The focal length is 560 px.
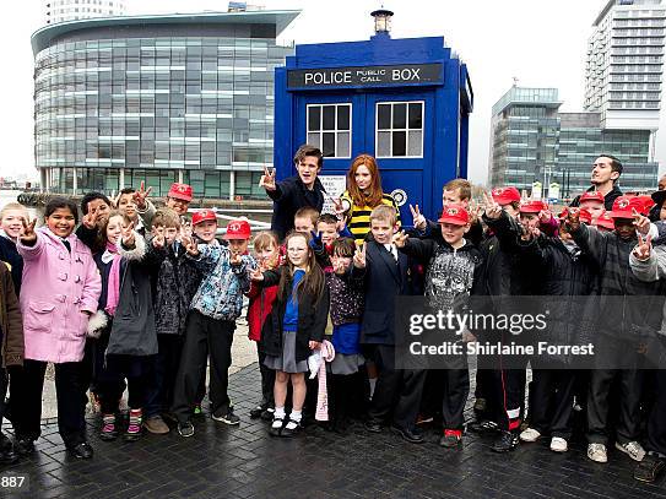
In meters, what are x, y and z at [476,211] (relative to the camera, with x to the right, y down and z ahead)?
(1.26, -0.33, 4.88)

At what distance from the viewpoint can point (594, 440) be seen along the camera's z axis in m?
4.34

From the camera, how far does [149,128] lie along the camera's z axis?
66.2 m

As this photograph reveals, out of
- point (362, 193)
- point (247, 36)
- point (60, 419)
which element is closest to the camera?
point (60, 419)

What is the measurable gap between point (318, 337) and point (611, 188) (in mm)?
3150

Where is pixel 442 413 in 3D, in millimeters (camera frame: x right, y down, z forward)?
(958, 1443, 4885)

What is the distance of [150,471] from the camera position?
12.7 ft

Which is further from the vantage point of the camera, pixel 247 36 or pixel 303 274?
pixel 247 36

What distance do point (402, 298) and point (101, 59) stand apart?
7365cm

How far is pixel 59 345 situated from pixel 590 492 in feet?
12.6

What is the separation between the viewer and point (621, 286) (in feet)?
14.1

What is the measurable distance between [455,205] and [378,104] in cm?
196

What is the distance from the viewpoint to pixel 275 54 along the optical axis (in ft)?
213

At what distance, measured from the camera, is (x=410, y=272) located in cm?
482

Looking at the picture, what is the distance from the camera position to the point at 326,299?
4.66m

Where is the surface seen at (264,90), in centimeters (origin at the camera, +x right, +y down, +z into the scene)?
(-807, -1872, 6511)

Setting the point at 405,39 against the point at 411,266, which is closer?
the point at 411,266

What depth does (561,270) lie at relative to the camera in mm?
4507

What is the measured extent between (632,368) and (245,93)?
2555 inches

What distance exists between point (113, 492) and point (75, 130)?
7450 cm

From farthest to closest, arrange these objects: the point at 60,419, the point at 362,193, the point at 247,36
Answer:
the point at 247,36 > the point at 362,193 > the point at 60,419

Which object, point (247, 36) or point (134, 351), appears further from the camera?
point (247, 36)

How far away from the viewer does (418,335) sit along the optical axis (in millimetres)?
4628
